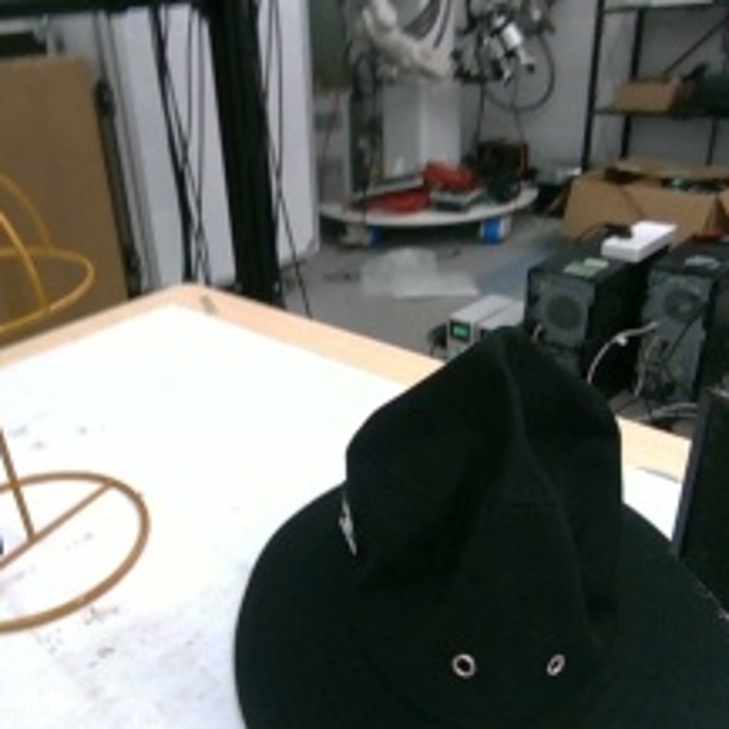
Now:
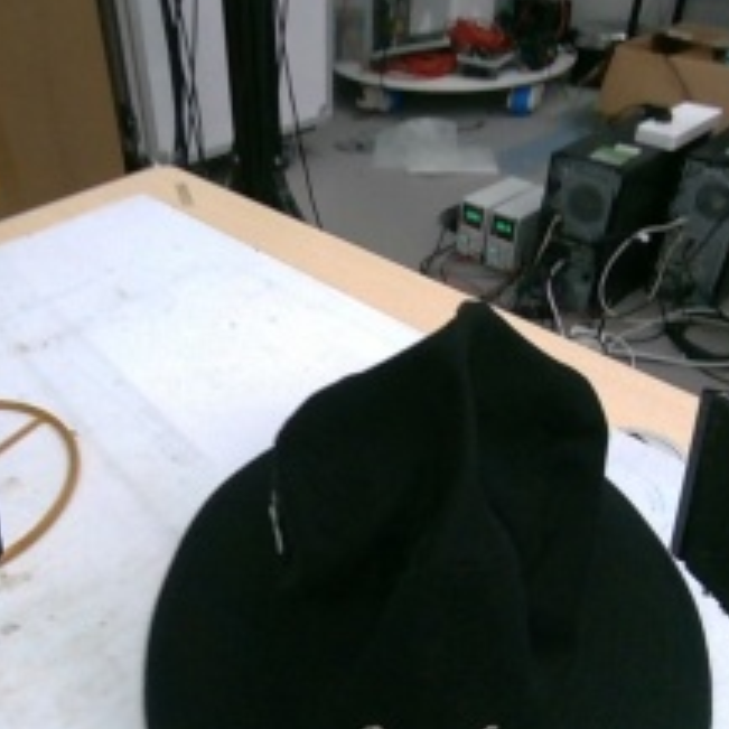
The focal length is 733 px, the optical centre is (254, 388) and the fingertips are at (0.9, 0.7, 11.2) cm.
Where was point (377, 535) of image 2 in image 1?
[445, 510]
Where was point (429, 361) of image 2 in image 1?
[475, 362]
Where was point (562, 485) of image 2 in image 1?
[589, 477]
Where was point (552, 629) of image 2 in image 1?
[598, 597]
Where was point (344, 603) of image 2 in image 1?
[418, 577]
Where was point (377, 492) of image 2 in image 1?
[441, 475]
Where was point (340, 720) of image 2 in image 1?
[433, 650]
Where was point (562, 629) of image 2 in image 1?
[606, 600]
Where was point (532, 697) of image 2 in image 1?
[589, 639]
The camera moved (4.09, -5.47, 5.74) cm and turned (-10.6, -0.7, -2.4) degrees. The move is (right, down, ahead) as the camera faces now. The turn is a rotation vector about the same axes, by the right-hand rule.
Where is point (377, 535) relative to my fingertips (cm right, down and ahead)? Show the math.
Match in image 1: (445, 510)
Lens distortion: small
With the camera's turn undone = (445, 510) rotated by (10.6, 0.7, 2.4) degrees = (449, 381)
Shift in y = 381 - 535 = -154 px
Pixels from centre = 381 - 388 = -7 px
Depth = (focal length * move down - pixels from centre * move ahead) / shift = (733 * (-5.47) - (-7) * 5.74) / (-154) = (-4009.51 - (-40.18)) / (-154) = -3969.33 / (-154) = 25.8 cm
Right of the camera = (x - centre x) * depth / focal length = (377 - 254) * 25.8 / 733 = 4.3 cm
Down from the camera = (y - centre y) * depth / focal length = (535 - 388) * 25.8 / 733 = 5.2 cm
From the fingertips = (right, down, depth) - fingertips = (4.3, 5.2, 25.8) - (0.9, 0.7, 11.2) = (3.4, 4.5, 14.6) cm
Between the fingers? no
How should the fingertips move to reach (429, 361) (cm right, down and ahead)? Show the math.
Match in image 1: (475, 362)
Lens distortion: small
With the camera's turn undone = (475, 362) rotated by (10.6, 0.7, 2.4) degrees = (494, 233)
Shift in y = 233 - 361 = -128 px
Pixels from centre = 233 - 388 = -155 px
Depth = (focal length * move down - pixels from centre * move ahead) / shift = (733 * (-5.47) - (-155) * 5.74) / (-128) = (-4009.51 - (-889.7)) / (-128) = -3119.81 / (-128) = 24.4 cm
Right of the camera = (x - centre x) * depth / focal length = (429 - 254) * 24.4 / 733 = 5.8 cm
Down from the camera = (y - centre y) * depth / focal length = (361 - 388) * 24.4 / 733 = -0.9 cm
From the fingertips = (right, down, depth) - fingertips = (5.8, -0.9, 24.4) - (0.9, 0.7, 11.2) = (4.9, -1.6, 13.2) cm
Between the fingers? no
